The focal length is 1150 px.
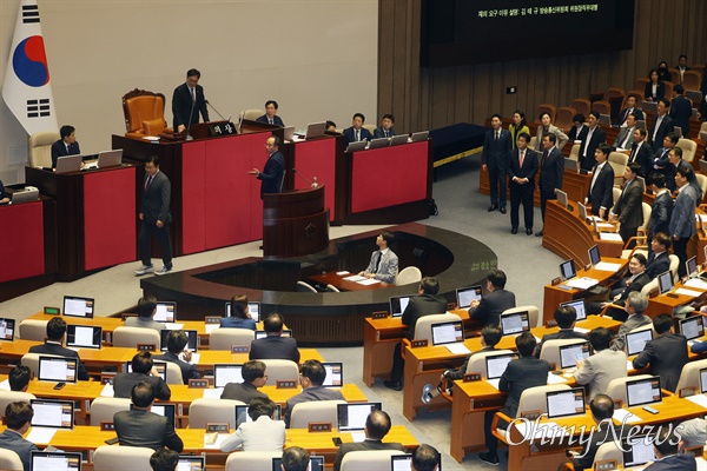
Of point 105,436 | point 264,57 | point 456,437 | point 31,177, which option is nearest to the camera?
point 105,436

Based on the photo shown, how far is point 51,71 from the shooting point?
14391mm

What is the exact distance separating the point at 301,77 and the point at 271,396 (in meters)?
9.84

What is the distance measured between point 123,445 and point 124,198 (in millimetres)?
6028

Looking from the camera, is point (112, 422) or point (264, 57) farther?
point (264, 57)

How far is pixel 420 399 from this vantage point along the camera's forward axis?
391 inches

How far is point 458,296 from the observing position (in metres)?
10.9

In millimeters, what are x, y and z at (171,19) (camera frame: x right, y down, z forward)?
(-2477, -2943, 15602)

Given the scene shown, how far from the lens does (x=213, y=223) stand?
44.6 ft

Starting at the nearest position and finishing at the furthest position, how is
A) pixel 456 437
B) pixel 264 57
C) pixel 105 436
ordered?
pixel 105 436, pixel 456 437, pixel 264 57

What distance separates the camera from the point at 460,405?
8.93 m

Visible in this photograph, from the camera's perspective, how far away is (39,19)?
13945mm

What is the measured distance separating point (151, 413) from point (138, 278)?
18.2 ft

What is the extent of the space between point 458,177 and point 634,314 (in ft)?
30.6

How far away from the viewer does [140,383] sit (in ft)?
24.7

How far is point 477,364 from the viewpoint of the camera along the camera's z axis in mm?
8984

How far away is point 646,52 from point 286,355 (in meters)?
16.1

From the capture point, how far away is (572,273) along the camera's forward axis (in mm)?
11805

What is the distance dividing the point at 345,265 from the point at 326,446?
631cm

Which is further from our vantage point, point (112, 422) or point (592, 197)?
point (592, 197)

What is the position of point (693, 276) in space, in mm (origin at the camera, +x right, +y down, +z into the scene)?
(3354, 401, 11312)

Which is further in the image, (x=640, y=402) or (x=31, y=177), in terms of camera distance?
(x=31, y=177)

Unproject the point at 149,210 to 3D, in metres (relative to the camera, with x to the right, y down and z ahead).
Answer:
(-2.20, -0.27, 12.34)
